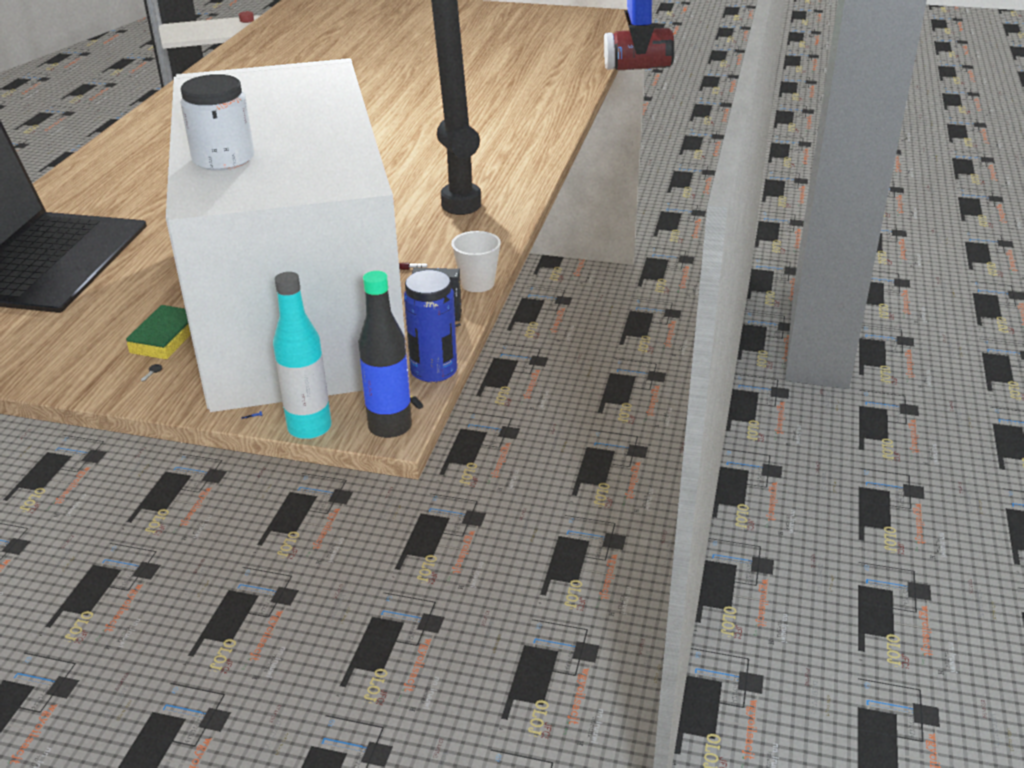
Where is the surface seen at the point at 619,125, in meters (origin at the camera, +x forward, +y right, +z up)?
(3.146, 0.303, 0.729)

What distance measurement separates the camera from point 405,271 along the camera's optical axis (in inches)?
72.77

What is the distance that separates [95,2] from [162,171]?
3.479 metres

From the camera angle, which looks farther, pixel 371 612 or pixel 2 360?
pixel 371 612

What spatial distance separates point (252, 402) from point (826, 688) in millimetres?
1222

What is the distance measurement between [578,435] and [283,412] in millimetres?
1276

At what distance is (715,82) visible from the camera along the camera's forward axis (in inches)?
181.10

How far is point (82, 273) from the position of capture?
1.835 m

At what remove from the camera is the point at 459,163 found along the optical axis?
1.964 metres

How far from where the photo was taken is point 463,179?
6.504ft

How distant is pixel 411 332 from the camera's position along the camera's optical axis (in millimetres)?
1547

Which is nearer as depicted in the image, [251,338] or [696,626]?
[251,338]

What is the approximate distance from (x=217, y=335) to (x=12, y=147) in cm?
76.1

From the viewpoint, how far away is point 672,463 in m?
2.627

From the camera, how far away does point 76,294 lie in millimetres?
1790

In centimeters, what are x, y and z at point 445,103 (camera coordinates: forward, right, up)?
(190.3, -11.3, 47.9)

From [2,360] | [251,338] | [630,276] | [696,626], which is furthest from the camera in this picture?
[630,276]
